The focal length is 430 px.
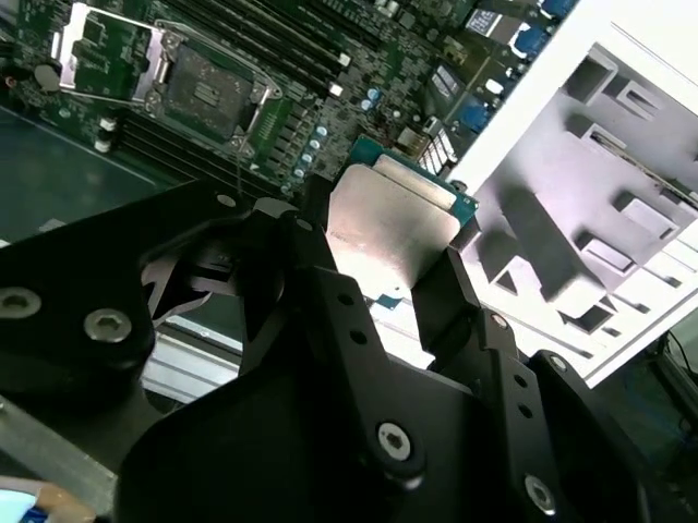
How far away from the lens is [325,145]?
35.8cm

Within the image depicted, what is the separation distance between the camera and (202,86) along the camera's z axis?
0.336 m

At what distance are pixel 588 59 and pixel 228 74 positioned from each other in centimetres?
26.4

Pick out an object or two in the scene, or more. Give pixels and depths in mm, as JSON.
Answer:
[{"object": "cpu", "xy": [398, 234], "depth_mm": 150}]

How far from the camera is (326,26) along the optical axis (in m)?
0.309

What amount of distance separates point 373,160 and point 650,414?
2142 millimetres

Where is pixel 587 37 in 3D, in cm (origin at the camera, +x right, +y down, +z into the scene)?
(9.8, -9.0, 17.5)

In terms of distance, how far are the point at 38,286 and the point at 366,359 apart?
53 millimetres

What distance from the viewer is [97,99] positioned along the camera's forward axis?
34.7 centimetres

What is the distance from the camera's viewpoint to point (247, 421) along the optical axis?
2.57 inches

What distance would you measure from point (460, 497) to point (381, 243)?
0.094m

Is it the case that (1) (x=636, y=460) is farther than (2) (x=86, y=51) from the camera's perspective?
No

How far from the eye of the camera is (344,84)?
32.3 centimetres

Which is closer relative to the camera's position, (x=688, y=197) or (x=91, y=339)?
(x=91, y=339)

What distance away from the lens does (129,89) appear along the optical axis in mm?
342

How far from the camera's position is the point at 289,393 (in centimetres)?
7.3

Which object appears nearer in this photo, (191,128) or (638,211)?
(191,128)

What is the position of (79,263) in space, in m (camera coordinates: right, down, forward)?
(-0.045, 0.001, 0.072)
